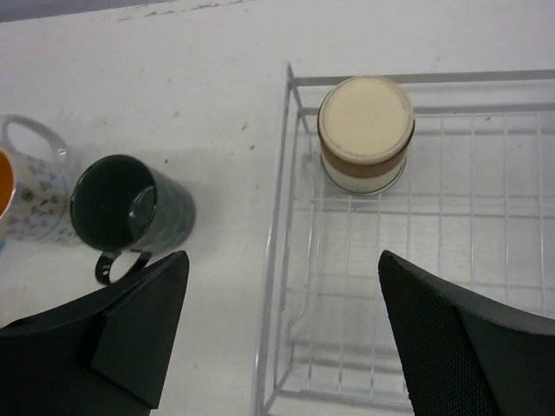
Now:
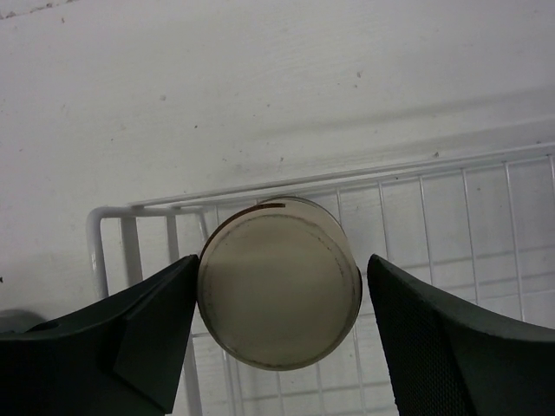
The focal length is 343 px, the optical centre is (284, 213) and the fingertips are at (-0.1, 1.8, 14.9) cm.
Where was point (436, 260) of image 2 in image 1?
[477, 194]
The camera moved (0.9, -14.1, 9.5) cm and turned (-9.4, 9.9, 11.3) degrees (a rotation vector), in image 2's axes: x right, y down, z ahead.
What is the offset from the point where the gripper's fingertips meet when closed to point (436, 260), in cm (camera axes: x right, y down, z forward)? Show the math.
Same point in image 1: (477, 194)
Lens distortion: small
Without the rotation = (477, 194) rotated by (9.4, -9.9, -11.3) degrees = (398, 110)
Parallax in y = 110 - 260 = -150 px
Pixels from centre = 110 - 213 = -103 px
Depth = (focal length · move down - pixels from centre · move ahead) / parallax = (343 · (-14.1) - (-103) · 9.5) / (-150) = (-4836.3 - (-978.5)) / (-150) = -3857.8 / (-150) = 25.7 cm
Right of the camera = (x - centre x) · depth / focal length = (436 - 284) · 25.7 / 343 = 11.4 cm
Down from the camera = (y - centre y) · depth / focal length = (260 - 213) · 25.7 / 343 = 3.5 cm
From the fingertips = (right, down, depth) - fingertips = (11.4, 3.5, 25.7) - (-0.1, 1.8, 14.9) = (11.5, 1.7, 10.8) cm
Is that point where the fingertips would close? no
